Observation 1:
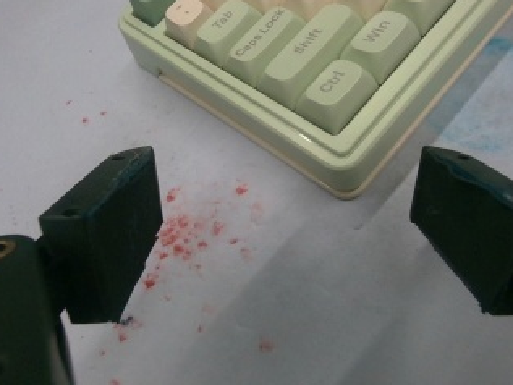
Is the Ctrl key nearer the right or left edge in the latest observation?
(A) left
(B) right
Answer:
B
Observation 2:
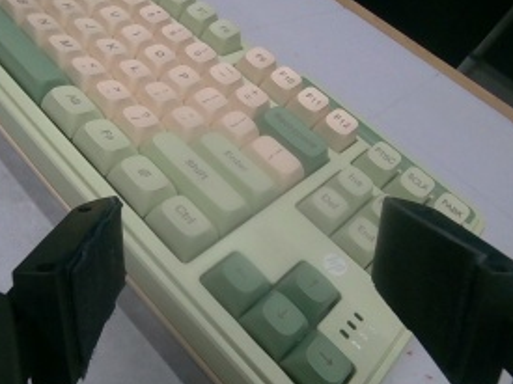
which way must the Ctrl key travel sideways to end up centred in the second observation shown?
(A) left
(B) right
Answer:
B
